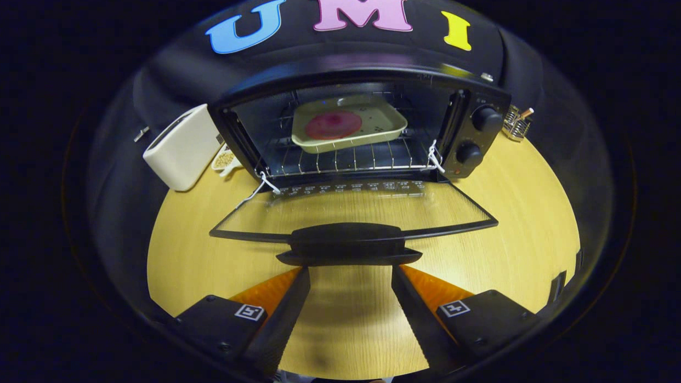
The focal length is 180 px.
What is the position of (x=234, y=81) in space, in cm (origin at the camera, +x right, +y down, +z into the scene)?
(-11.4, -13.6, 13.0)

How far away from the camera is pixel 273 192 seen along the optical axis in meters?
0.284

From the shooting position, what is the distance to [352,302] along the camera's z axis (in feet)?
0.561

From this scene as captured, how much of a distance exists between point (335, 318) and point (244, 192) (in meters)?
0.272

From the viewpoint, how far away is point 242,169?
1.098 ft

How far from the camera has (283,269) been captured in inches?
8.08

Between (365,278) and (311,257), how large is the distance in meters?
0.104

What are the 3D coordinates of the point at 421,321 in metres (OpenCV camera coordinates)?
(0.043, 0.081, 0.065)

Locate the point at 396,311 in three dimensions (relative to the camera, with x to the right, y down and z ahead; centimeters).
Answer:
(6.3, 15.9, 15.5)

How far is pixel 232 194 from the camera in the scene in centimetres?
29.5

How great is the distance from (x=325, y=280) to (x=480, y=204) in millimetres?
264

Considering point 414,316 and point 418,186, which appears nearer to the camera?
point 414,316

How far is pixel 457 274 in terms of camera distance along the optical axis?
6.59 inches

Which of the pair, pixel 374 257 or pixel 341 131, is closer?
pixel 374 257

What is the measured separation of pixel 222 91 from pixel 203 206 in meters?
0.269

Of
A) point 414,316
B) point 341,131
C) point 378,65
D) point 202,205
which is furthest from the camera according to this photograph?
point 202,205

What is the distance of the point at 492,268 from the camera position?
156 mm

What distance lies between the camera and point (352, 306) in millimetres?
167

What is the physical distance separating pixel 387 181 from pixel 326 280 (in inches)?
7.16

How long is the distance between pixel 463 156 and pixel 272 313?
0.865ft

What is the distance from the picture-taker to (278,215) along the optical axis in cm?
25.7

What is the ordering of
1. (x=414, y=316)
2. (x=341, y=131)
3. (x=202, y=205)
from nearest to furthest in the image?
(x=414, y=316) < (x=341, y=131) < (x=202, y=205)

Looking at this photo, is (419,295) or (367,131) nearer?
(419,295)
